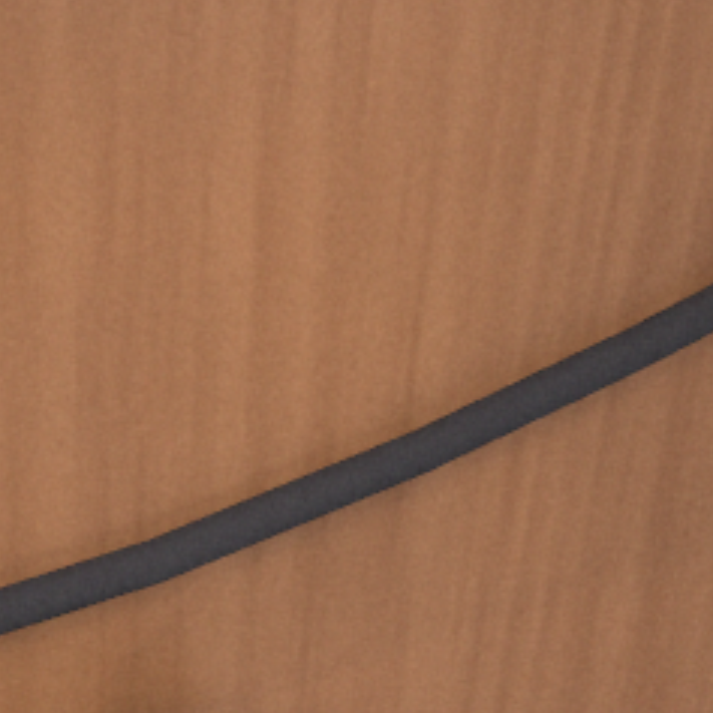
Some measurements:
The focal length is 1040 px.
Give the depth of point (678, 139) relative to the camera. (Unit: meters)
It's 0.102 m away.
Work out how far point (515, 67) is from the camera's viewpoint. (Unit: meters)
0.095 m, roughly.
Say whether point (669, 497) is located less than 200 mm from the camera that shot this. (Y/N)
Y.
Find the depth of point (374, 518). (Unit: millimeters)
Estimated at 98 mm.
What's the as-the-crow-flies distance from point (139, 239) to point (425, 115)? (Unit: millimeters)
I get 26 mm.
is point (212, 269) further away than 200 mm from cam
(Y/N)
N.
